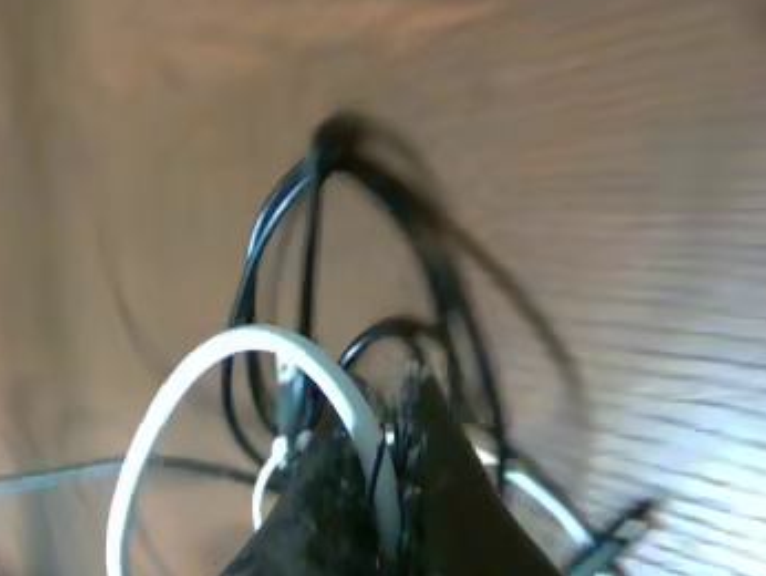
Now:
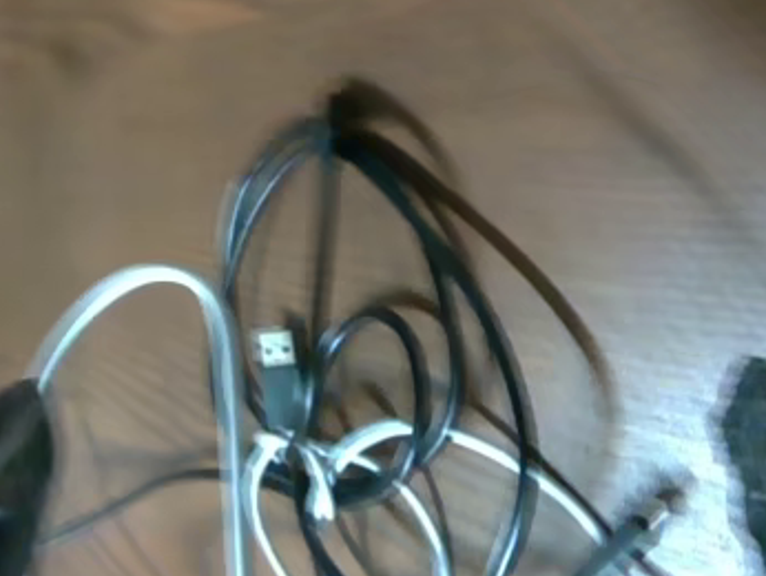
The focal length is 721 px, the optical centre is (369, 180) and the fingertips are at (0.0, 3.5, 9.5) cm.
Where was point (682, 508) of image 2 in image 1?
[657, 522]
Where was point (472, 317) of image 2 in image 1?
[465, 337]
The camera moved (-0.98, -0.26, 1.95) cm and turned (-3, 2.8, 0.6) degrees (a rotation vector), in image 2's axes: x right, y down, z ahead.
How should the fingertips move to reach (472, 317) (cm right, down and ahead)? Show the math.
In image 1: (465, 337)
Lens distortion: small
With the camera's turn undone = (465, 337) rotated by (3, -2.8, -0.6) degrees = (430, 296)
Disparity in x = 430 − 472 = -42 px
Pixels from centre = 430 − 369 = 61 px
Depth = (focal length × move right − pixels from centre × move ahead) ÷ disparity = (721 × (-0.98) − 61 × 1.95) ÷ (-42) = (-706.58 − 118.95) ÷ (-42) = -825.53 ÷ (-42) = 19.7 cm
Right of the camera = (x − centre x) × depth ÷ focal length = (472 − 369) × 19.7 ÷ 721 = 2.8 cm
Down from the camera = (y − centre y) × depth ÷ focal length = (317 − 180) × 19.7 ÷ 721 = 3.7 cm
Offset = (right, down, depth) − fingertips = (2.8, 3.7, 19.7) − (0.0, 3.5, 9.5) = (2.8, 0.2, 10.2) cm
Between the fingers? no
